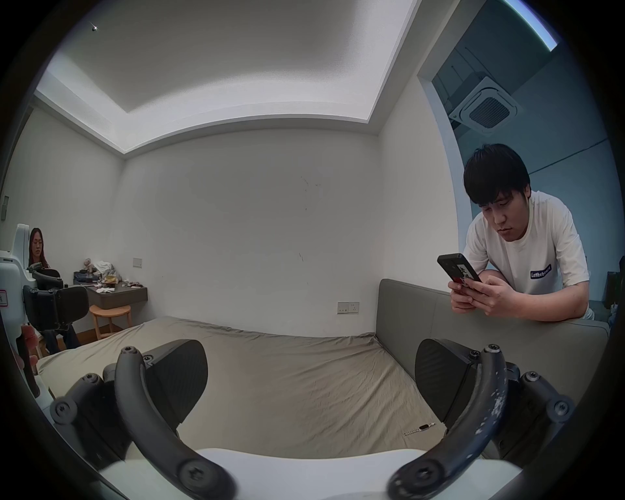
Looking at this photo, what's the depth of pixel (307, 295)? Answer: 1433 millimetres
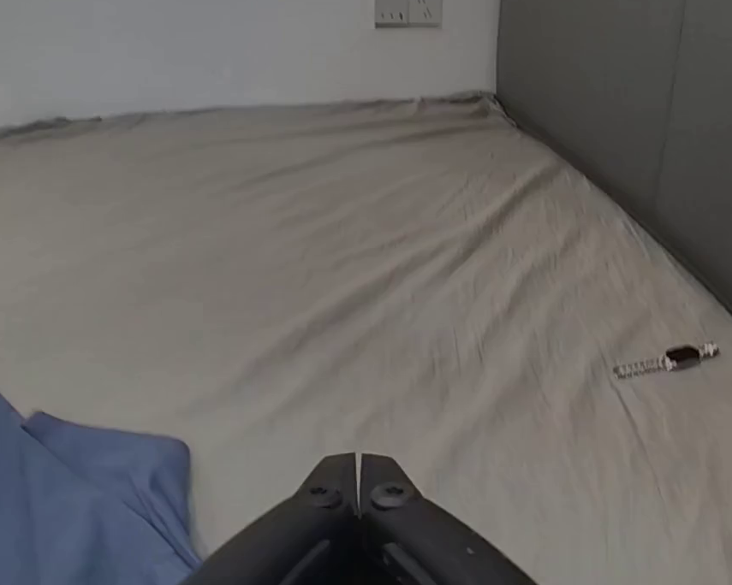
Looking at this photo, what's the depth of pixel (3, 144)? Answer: 1065 millimetres
